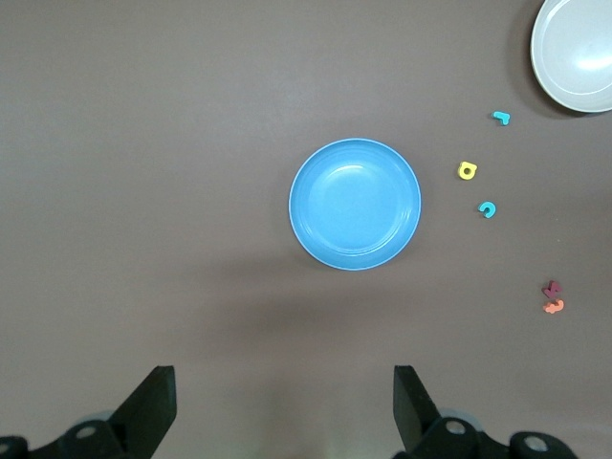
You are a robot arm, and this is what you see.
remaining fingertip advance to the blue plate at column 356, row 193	0.409 m
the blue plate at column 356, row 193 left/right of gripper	Right
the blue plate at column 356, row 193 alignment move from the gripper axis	Right 0.081 m, up 0.087 m
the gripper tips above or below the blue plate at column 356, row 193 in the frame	Below
